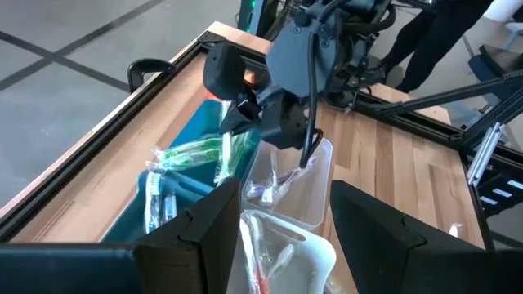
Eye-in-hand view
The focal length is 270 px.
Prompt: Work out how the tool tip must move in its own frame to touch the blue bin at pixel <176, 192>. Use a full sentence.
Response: In the tool frame, the offset from the fingertips to the blue bin at pixel <176, 192> is 14 centimetres left, 14 centimetres down and 24 centimetres forward.

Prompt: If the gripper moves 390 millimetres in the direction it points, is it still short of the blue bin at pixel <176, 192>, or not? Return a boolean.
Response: False

